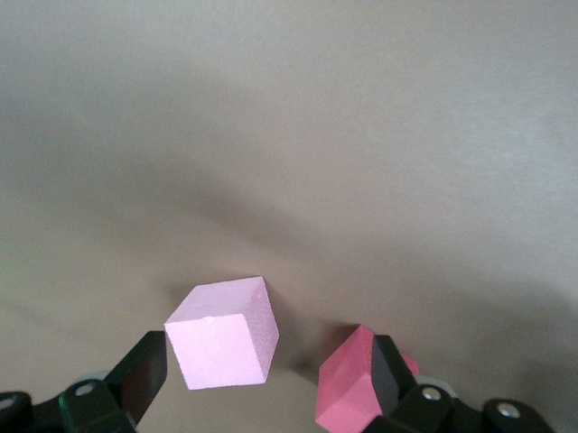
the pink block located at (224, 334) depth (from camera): 25 cm
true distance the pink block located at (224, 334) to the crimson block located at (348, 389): 10 cm
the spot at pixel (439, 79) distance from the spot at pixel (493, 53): 4 cm
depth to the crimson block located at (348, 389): 25 cm
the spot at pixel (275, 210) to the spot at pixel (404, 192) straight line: 10 cm
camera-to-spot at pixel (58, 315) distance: 34 cm
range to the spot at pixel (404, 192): 26 cm
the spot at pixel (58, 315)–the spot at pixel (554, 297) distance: 44 cm
